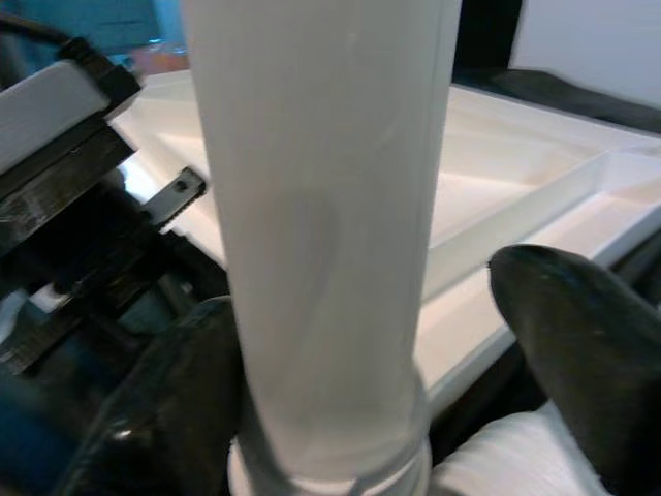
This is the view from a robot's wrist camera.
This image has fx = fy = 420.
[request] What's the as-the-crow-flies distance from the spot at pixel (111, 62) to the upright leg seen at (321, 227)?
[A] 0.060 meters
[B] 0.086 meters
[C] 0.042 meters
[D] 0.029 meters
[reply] [B] 0.086 meters
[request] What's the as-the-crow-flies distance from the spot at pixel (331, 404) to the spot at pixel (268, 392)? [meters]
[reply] 0.011 meters
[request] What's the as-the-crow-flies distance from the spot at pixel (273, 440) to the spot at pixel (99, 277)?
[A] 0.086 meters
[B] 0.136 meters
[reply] [A] 0.086 meters
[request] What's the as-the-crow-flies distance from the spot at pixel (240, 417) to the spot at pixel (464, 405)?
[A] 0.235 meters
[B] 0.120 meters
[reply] [B] 0.120 meters
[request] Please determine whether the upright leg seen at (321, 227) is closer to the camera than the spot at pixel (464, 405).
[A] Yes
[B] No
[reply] [A] Yes
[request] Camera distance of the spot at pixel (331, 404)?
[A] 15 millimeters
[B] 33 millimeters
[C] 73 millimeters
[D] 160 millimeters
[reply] [C] 73 millimeters
